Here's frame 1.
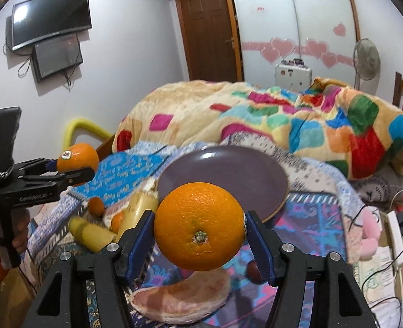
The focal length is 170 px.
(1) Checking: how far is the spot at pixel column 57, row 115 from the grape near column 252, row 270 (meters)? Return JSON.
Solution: {"value_m": 1.385}
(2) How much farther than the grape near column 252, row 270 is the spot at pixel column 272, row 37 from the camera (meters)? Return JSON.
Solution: {"value_m": 1.248}
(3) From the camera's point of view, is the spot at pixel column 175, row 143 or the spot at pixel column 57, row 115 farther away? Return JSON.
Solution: {"value": "spot at pixel column 57, row 115"}
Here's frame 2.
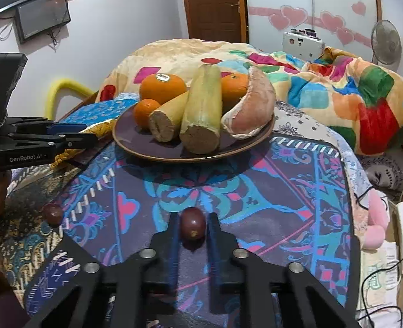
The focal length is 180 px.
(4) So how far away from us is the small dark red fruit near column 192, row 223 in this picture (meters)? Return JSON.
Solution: {"value_m": 0.108}
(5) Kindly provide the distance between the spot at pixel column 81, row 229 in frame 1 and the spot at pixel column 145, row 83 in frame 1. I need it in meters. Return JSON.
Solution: {"value_m": 1.960}
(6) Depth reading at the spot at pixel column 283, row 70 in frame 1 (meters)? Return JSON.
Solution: {"value_m": 1.307}
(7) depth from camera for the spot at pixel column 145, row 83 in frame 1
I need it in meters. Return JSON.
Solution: {"value_m": 1.767}
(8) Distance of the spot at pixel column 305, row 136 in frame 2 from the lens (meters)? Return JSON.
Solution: {"value_m": 0.192}
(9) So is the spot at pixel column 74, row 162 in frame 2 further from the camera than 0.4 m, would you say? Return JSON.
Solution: {"value": false}
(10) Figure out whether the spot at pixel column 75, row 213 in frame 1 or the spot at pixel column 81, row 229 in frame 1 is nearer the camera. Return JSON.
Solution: {"value": "spot at pixel column 81, row 229 in frame 1"}
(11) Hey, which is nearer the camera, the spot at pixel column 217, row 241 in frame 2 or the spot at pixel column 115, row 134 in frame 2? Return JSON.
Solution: {"value": "spot at pixel column 217, row 241 in frame 2"}
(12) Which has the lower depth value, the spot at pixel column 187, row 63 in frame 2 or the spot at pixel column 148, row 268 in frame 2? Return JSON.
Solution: {"value": "spot at pixel column 148, row 268 in frame 2"}
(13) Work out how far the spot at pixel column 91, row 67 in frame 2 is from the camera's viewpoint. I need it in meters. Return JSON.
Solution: {"value_m": 1.135}
